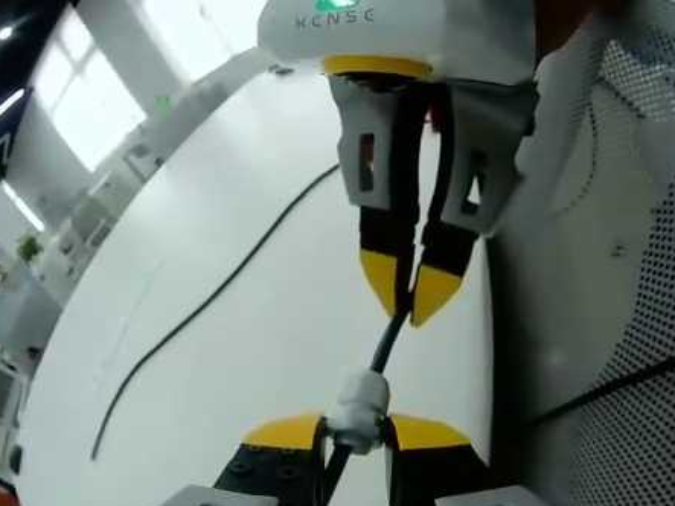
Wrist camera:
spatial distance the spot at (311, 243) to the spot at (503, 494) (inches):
13.8
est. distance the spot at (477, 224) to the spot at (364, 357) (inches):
6.7
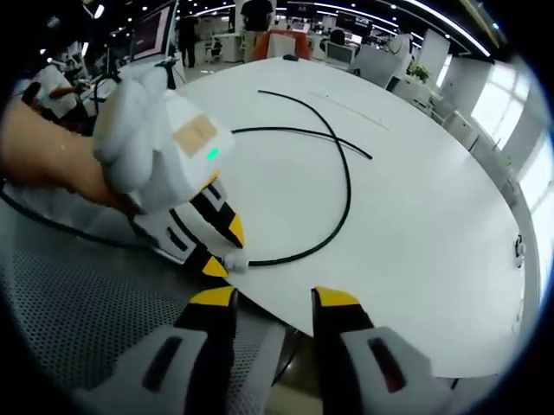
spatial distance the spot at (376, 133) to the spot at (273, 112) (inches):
11.2
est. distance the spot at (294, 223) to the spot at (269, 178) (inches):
3.5
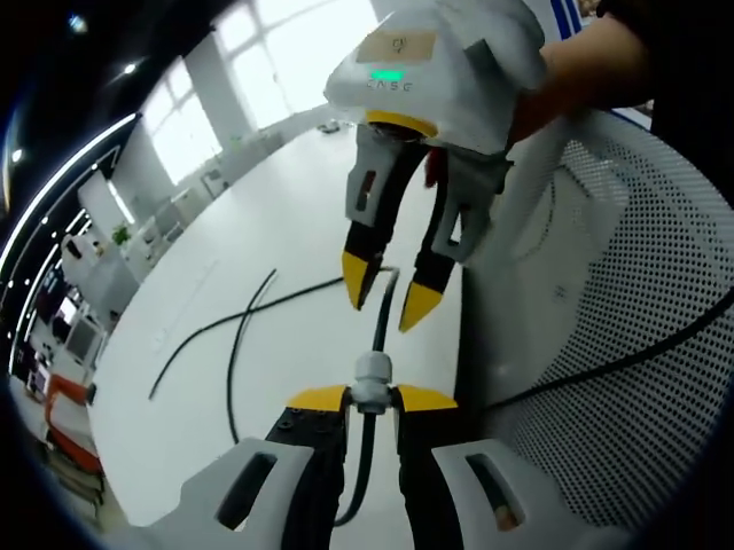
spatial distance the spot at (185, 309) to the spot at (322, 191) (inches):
17.8
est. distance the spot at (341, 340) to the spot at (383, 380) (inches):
6.7
